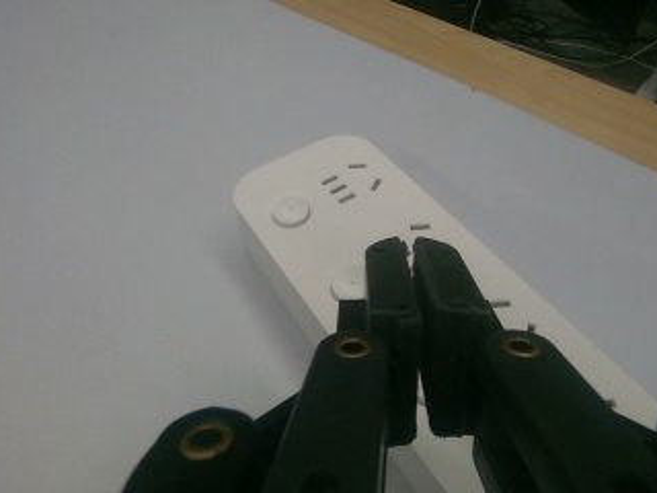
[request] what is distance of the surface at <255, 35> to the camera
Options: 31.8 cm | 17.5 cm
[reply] 31.8 cm
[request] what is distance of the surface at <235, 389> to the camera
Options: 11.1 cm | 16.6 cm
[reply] 16.6 cm
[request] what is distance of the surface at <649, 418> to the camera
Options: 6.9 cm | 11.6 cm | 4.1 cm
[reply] 11.6 cm
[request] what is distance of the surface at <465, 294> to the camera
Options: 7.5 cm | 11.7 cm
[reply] 7.5 cm
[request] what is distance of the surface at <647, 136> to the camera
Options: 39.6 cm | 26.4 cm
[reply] 26.4 cm
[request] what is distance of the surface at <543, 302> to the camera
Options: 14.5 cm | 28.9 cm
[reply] 14.5 cm
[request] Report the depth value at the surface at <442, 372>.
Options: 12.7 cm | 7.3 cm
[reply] 7.3 cm
